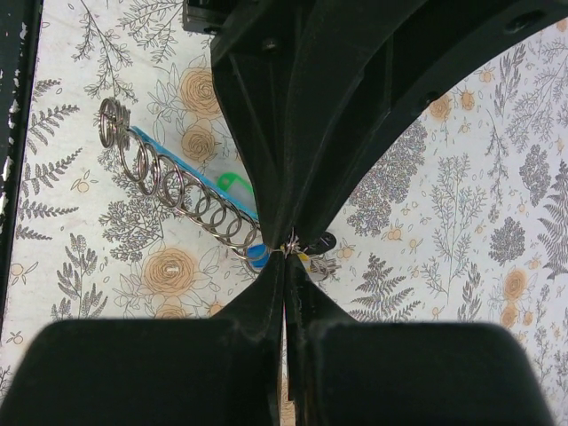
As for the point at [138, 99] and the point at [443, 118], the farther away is the point at [443, 118].
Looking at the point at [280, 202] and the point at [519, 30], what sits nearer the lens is the point at [519, 30].
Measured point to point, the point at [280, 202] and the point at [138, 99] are 18.4 cm apart.
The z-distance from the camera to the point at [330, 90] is 9.3 cm.
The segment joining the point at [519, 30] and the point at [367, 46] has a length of 3.9 cm.
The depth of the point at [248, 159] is 14.9 cm.
